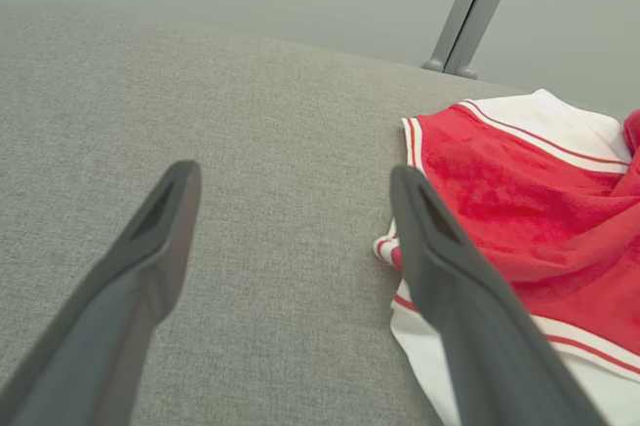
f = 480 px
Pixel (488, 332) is 16.9 cm above the table.
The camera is 22.7 cm above the table.
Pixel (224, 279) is 0.0 cm above the table.
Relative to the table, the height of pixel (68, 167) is 0.0 cm.
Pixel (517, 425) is 17.0 cm above the table.
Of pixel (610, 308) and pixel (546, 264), pixel (610, 308) is lower.
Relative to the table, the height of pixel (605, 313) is 1.6 cm.
